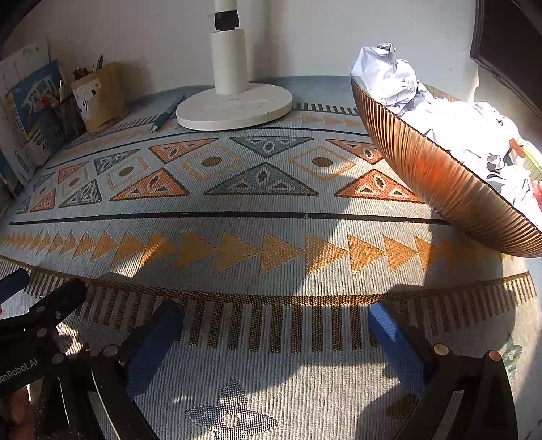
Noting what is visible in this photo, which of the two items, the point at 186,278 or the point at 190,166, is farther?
the point at 190,166

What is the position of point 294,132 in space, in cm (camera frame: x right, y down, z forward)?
(2.5, -9.5, 22.8)

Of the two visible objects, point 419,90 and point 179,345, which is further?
point 419,90

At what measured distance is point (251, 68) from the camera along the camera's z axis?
317mm

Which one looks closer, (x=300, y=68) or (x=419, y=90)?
(x=419, y=90)

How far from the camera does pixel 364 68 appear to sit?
13.1cm

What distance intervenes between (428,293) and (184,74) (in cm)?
45.3

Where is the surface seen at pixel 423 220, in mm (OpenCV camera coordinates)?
(121, -2, 147)

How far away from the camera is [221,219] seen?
0.493 feet

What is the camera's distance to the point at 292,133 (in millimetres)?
227

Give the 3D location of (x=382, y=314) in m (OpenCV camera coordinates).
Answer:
(0.053, 0.044, 0.088)

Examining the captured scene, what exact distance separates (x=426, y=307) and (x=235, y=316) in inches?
4.46

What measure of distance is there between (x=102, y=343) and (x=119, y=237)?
0.081 m

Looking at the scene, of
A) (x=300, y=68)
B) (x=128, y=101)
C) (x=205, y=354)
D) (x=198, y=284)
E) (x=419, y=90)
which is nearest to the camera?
(x=205, y=354)

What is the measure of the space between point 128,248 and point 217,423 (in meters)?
0.126

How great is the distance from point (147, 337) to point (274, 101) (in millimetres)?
272

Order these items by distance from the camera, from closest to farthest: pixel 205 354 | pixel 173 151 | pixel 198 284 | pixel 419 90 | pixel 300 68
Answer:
1. pixel 205 354
2. pixel 198 284
3. pixel 419 90
4. pixel 173 151
5. pixel 300 68

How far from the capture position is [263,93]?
0.274m

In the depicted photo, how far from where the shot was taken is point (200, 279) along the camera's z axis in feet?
0.397

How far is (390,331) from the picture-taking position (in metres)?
0.078

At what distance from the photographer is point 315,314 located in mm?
107

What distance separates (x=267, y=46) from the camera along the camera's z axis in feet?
0.936

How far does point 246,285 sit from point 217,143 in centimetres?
15.7
